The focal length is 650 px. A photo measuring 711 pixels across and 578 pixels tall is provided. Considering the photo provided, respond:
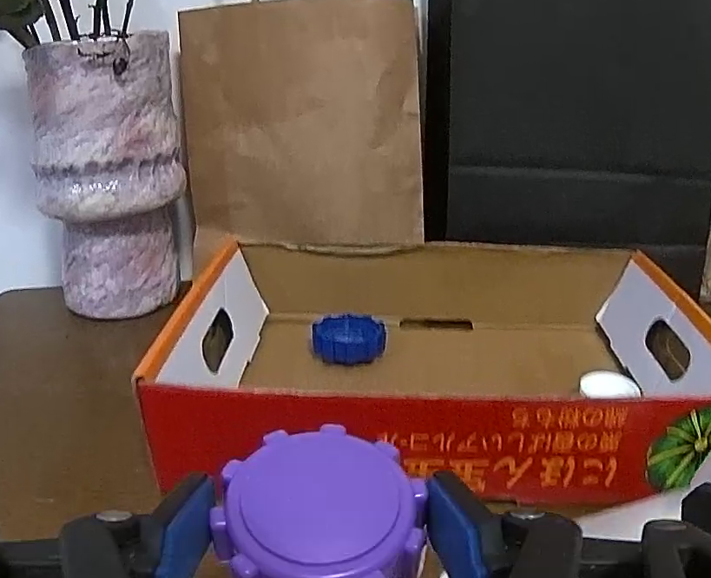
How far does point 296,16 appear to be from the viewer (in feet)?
1.70

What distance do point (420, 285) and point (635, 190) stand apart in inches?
8.32

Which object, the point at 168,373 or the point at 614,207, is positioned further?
the point at 614,207

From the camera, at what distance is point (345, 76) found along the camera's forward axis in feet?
1.74

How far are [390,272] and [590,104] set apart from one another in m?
0.22

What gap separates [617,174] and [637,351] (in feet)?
0.54

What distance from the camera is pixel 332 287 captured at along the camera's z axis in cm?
52.3

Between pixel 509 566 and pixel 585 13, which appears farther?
pixel 585 13

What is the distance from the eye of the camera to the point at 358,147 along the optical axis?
1.781ft

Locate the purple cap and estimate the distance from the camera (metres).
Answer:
(319,535), 0.135 metres

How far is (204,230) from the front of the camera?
582 millimetres

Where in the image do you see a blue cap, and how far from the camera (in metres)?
[347, 340], 0.460 metres

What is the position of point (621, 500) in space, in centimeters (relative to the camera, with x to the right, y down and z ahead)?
(14.5, 11.2, 31.7)

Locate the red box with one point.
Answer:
(412, 434)

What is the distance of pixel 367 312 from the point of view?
0.53 metres

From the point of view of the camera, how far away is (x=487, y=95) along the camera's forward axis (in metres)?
0.49

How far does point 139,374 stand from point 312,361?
7.18 inches

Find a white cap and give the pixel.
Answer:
[608,386]

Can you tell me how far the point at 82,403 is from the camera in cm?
41.3

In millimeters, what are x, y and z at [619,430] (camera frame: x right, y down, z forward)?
(132, 68, 298)

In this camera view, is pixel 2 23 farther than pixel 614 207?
No
